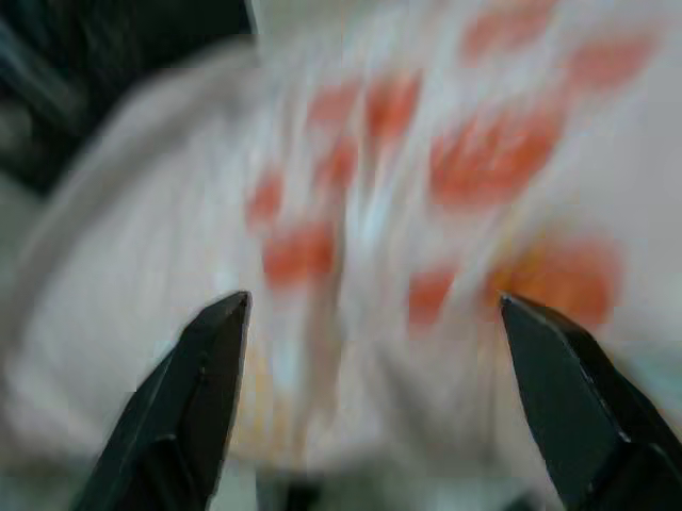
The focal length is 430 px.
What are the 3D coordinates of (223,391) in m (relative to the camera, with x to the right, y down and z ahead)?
(-0.023, 0.028, 0.085)

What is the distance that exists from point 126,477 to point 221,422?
0.91 inches

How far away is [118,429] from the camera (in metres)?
0.070

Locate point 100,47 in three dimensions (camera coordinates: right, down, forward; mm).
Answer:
(-457, -385, 816)

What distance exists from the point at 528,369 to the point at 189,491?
0.249 feet

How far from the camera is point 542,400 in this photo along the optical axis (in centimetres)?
9.3

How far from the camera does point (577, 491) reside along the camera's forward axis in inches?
3.11

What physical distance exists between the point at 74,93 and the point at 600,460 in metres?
1.032

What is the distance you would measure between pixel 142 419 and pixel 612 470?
0.078 metres

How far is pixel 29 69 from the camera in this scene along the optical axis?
2.778 ft

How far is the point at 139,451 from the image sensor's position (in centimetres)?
6.4

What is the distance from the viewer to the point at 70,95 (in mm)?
860

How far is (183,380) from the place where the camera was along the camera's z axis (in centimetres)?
7.5

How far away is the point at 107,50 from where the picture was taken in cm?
81.6

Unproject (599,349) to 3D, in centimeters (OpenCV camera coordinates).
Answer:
(4.9, 1.9, 8.1)

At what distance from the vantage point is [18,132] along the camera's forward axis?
898 millimetres
